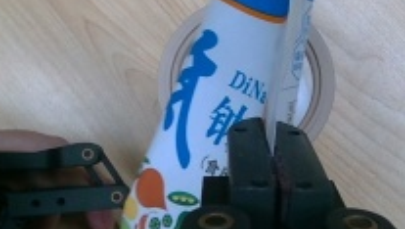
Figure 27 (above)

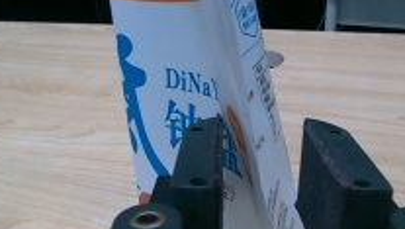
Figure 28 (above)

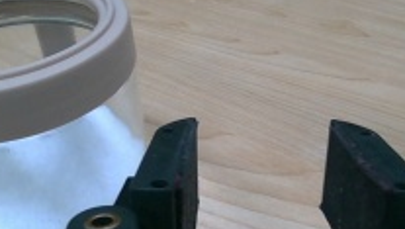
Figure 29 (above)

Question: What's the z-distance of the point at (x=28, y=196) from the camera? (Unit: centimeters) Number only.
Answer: 13.0

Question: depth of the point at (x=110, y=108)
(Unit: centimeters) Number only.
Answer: 13.2

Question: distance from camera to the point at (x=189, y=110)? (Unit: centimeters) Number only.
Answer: 25.1

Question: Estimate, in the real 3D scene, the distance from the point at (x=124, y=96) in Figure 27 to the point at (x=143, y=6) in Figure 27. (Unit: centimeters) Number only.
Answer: 6.3

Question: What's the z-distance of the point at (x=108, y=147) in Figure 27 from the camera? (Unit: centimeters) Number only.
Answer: 28.9

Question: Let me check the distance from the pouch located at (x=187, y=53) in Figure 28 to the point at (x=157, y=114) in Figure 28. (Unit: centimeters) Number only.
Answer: 1.8

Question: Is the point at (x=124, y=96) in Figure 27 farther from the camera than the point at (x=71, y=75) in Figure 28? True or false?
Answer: False

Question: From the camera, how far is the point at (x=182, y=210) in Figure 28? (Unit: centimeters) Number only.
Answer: 7.3

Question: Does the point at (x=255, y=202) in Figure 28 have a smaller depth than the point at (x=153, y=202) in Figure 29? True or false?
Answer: False

